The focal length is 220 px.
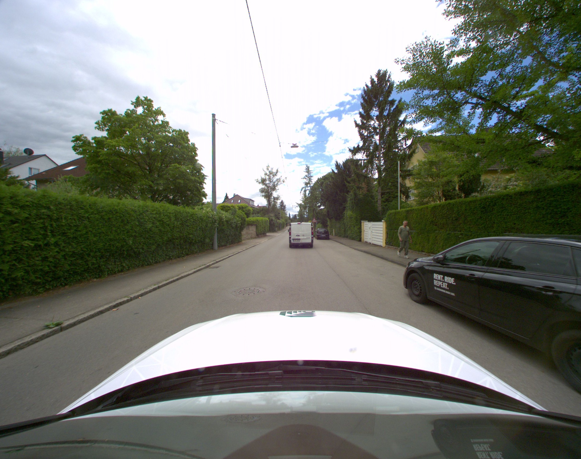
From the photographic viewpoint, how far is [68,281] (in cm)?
547

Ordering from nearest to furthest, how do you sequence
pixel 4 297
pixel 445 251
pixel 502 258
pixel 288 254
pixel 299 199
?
pixel 502 258, pixel 445 251, pixel 4 297, pixel 288 254, pixel 299 199

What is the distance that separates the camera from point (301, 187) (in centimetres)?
3676

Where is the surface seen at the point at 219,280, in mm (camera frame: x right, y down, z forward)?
(-2271, 1552, 6600)

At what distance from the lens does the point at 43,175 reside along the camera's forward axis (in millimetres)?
27026

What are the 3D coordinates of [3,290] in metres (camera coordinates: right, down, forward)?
(-5.69, 1.21, 4.25)

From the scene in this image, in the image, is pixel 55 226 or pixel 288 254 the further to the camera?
pixel 288 254

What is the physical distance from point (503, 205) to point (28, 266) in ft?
39.6

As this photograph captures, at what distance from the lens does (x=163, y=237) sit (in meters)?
8.91

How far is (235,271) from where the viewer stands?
307 inches

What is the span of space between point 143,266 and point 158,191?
428 inches

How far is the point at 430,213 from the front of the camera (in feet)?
32.9

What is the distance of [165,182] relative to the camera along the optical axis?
16.3 m

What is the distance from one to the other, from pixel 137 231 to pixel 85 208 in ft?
6.13

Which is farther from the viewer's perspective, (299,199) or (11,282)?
(299,199)

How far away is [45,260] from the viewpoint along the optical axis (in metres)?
4.84

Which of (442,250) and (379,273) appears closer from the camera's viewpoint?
(442,250)

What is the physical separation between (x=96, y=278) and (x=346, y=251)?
11969 mm

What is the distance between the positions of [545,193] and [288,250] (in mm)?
11195

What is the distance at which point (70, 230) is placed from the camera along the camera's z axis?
5218 millimetres

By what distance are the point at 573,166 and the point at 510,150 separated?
6.72 ft

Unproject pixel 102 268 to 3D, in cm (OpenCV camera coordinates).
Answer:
(-567, 117, 644)

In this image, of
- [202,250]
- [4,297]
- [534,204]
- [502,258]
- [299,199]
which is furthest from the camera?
[299,199]
